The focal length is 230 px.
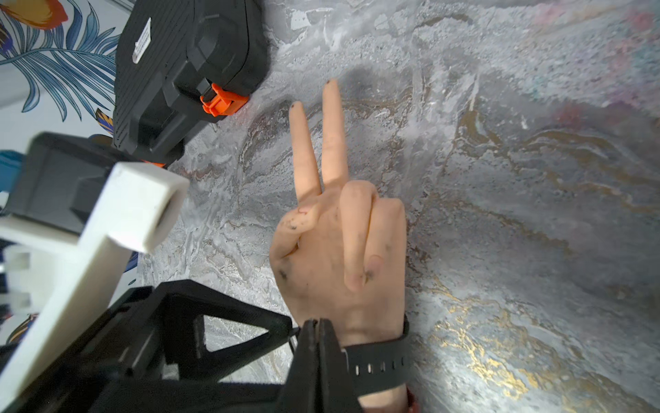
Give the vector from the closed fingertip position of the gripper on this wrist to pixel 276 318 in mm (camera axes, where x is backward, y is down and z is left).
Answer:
(-31, 9, 25)

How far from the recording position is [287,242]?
0.15m

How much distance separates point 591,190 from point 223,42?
30.2 centimetres

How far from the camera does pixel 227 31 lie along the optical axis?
23.4 cm

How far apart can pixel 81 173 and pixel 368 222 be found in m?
0.14

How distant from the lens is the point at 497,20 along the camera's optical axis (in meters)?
0.15

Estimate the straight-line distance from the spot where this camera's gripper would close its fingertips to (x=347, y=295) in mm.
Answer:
47

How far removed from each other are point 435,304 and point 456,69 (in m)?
0.15

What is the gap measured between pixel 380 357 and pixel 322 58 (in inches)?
9.67

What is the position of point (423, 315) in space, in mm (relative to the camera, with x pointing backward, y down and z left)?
(-159, 73, -71)

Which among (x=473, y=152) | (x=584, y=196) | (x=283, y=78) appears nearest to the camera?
(x=584, y=196)

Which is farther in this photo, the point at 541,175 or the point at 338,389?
the point at 541,175

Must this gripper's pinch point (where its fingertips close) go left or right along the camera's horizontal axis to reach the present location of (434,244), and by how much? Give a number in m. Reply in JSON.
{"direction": "right", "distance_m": 0.079}

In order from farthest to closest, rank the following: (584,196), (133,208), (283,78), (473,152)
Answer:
1. (283,78)
2. (473,152)
3. (584,196)
4. (133,208)

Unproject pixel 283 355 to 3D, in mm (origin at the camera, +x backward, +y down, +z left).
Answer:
(-228, 141, 36)

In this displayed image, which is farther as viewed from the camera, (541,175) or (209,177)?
(209,177)

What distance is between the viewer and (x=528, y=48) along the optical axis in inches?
5.53

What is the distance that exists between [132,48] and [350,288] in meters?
0.53

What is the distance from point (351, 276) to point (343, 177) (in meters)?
0.06

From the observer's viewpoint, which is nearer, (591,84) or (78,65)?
(591,84)

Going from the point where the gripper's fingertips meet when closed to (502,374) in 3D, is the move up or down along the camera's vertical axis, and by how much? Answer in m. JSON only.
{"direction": "down", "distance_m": 0.041}

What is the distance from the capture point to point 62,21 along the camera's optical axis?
18.72 inches

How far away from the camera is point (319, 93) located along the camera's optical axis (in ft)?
0.77

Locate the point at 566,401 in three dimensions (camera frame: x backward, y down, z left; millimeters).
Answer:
(-117, 94, -125)

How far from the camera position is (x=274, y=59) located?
28.3 cm

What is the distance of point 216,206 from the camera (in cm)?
32.7

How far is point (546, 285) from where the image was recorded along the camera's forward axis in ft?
0.41
